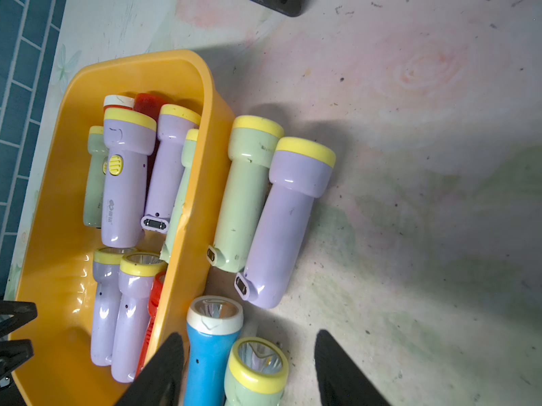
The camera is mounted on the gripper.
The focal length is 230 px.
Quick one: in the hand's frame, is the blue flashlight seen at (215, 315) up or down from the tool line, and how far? down: 0.065 m
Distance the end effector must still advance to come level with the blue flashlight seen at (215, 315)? 0.067 m
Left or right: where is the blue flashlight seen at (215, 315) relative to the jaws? left
